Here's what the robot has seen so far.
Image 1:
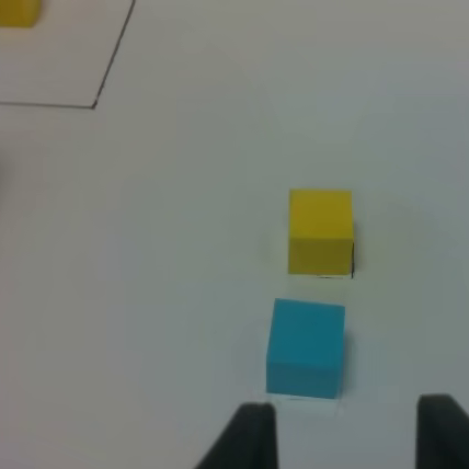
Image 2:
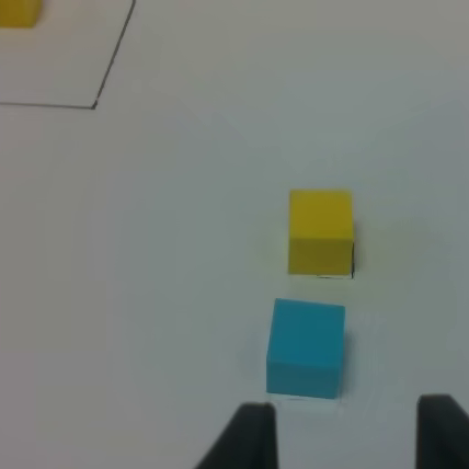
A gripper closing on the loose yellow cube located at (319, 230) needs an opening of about 1.6 inches.
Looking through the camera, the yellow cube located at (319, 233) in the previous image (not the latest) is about 16.2 inches away.
